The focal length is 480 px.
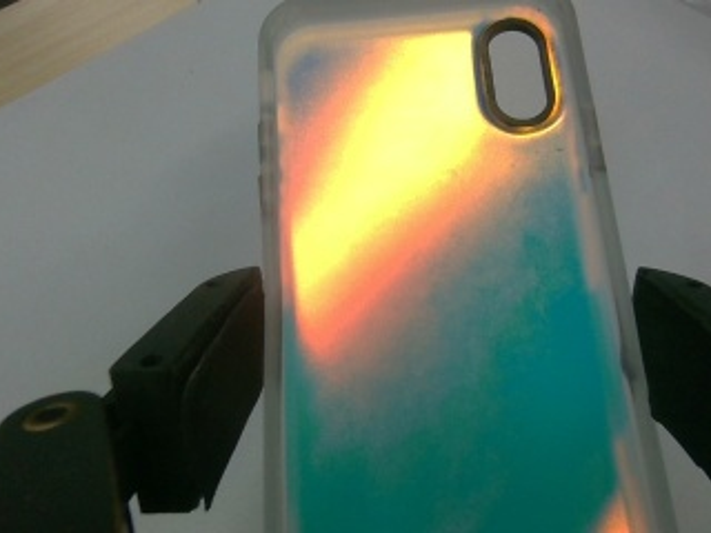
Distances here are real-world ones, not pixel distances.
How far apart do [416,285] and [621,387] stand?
3.9cm

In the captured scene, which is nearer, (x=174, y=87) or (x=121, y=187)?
(x=121, y=187)

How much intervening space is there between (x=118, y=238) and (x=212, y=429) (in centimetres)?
13.5

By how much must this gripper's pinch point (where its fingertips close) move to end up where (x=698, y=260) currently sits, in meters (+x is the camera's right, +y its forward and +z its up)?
(0.103, 0.050, 0.010)

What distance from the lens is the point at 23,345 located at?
0.172 metres

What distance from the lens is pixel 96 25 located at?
278mm

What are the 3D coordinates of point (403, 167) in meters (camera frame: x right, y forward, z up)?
(0.009, 0.090, 0.018)

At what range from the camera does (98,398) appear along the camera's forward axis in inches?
2.69

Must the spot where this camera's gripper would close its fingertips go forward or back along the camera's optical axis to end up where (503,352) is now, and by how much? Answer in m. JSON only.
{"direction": "back", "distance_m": 0.030}

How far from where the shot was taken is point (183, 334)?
73mm

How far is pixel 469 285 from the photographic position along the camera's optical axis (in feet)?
0.275

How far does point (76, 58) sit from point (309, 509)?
27.8 centimetres

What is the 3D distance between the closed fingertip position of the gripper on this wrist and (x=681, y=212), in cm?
12.2

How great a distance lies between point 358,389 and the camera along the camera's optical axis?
0.082 meters

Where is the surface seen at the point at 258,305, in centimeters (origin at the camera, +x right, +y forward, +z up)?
(-1.7, 8.8, -0.7)

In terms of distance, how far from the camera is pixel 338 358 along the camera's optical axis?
8.4 cm

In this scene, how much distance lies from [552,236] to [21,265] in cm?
18.6

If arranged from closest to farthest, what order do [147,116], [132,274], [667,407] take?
1. [667,407]
2. [132,274]
3. [147,116]

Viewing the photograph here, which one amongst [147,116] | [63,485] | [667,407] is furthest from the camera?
[147,116]

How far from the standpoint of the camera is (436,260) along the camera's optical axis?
85 mm

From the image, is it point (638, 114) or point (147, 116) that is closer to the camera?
point (638, 114)

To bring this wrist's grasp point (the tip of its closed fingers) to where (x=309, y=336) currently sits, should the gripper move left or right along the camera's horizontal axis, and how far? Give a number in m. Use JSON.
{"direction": "left", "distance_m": 0.028}

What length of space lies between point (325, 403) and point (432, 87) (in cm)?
6.2

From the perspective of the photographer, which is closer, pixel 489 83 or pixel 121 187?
pixel 489 83

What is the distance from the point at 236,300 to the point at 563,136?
2.67 inches

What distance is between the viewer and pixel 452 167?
0.089 metres

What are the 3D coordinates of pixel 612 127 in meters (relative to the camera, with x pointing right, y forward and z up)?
(0.107, 0.191, 0.058)
